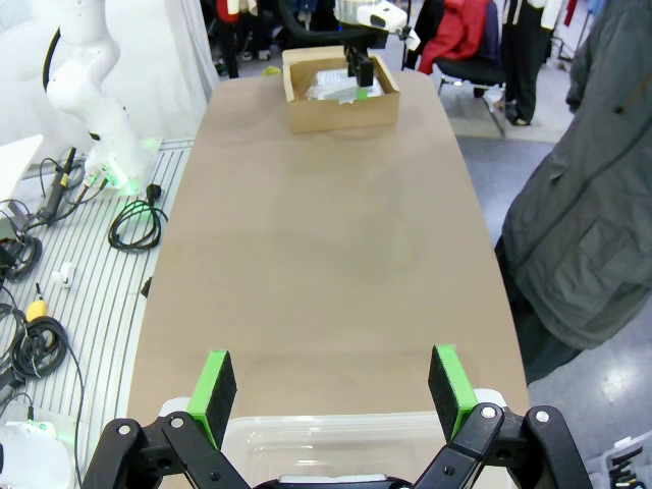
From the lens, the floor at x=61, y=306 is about seventy-two centimetres away.
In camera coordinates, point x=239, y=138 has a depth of eighty centimetres.
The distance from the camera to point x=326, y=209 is sixty-seven centimetres.
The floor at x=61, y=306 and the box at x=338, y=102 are eighty centimetres apart.
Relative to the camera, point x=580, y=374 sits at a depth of one hundred thirty centimetres.
